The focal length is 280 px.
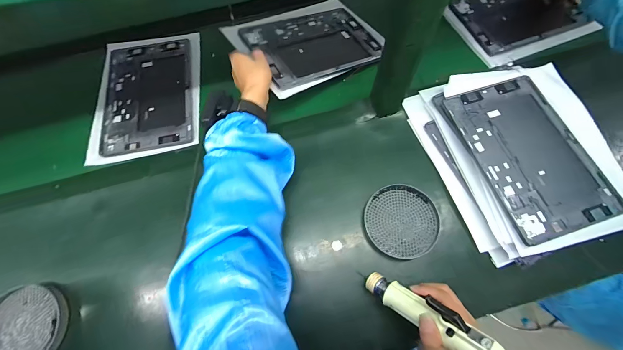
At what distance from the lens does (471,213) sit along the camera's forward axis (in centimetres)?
44.6

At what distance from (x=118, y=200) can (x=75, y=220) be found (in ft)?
0.255

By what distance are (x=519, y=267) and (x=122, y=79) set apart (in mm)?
791

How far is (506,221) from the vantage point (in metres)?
0.406

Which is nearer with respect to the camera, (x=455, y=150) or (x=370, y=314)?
(x=370, y=314)

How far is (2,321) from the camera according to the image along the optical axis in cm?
40.5

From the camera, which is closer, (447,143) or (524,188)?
(524,188)

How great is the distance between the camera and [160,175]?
493mm

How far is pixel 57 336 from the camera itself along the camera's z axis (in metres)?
0.399

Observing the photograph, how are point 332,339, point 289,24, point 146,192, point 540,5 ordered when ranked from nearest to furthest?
point 332,339 < point 146,192 < point 289,24 < point 540,5

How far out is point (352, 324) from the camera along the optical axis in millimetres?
407

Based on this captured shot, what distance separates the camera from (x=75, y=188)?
18.71 inches

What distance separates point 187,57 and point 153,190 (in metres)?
0.293

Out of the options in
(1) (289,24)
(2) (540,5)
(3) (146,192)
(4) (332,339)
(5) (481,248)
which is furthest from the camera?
(2) (540,5)

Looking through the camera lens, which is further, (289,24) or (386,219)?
(289,24)

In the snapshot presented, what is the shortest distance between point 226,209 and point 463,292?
0.342 metres

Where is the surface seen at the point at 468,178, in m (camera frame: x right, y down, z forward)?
(0.250, 0.006, 0.446)

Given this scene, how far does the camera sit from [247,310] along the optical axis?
231 millimetres

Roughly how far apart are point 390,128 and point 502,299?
312 mm

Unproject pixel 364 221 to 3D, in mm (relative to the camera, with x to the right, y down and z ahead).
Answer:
(84, 74, 441)

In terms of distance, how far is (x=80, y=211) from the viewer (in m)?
0.471

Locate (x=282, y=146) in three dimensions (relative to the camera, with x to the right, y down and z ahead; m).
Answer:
(-0.042, -0.041, 0.406)

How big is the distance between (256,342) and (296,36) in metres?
0.529
